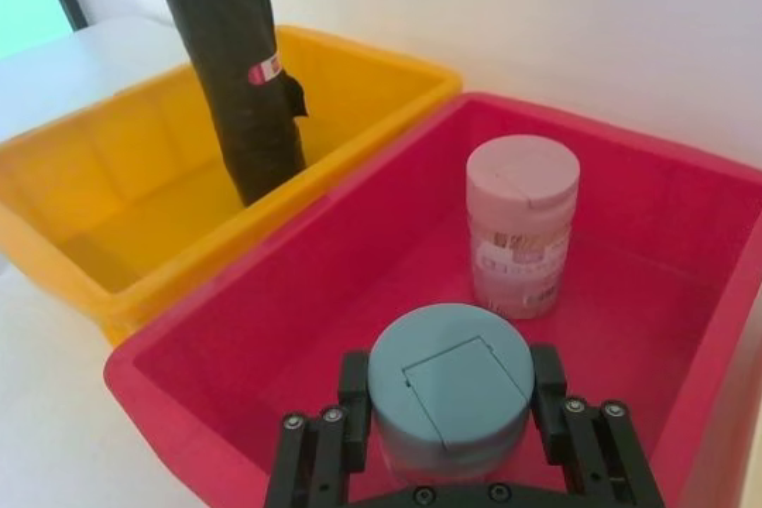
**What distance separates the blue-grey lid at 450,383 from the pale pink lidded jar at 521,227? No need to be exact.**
Roughly 4 inches in a straight line.

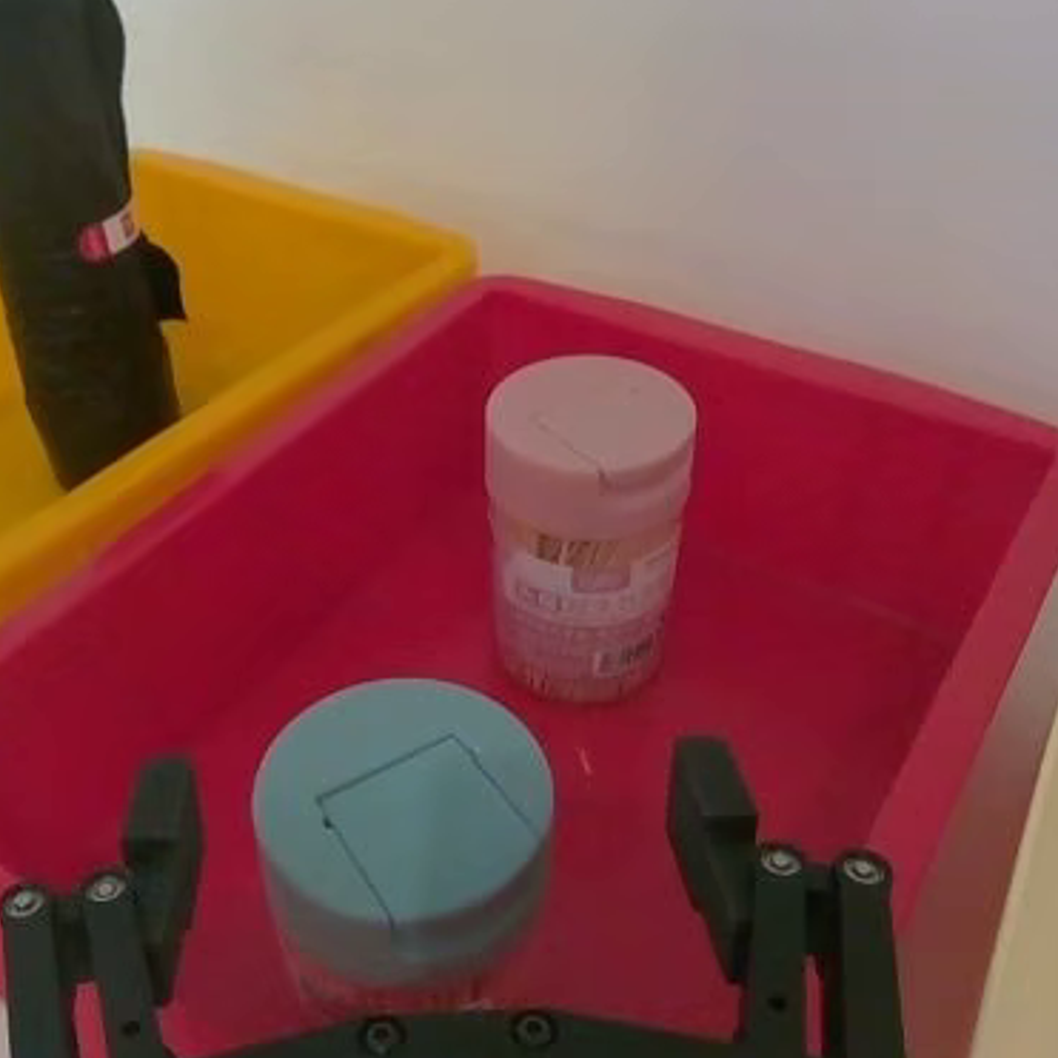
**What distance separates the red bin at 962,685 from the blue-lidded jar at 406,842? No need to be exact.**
Roughly 4 inches in a straight line.

